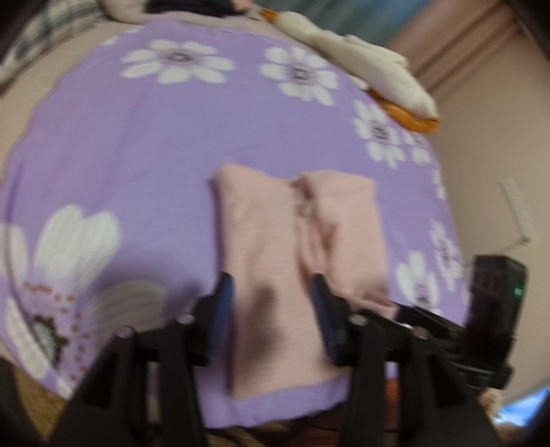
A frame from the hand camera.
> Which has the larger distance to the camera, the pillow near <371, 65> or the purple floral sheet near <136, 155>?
The pillow.
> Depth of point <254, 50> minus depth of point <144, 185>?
24.9 cm.
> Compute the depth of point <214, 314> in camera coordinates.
8.0 cm.
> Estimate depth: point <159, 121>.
22.0 cm.
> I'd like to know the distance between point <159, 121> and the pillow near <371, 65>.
70.4 cm.
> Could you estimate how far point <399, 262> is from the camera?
34.5 cm.
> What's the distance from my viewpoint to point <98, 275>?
12.5 cm.
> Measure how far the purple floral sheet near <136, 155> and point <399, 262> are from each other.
44.1 cm.
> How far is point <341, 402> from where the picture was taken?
17.9 cm.
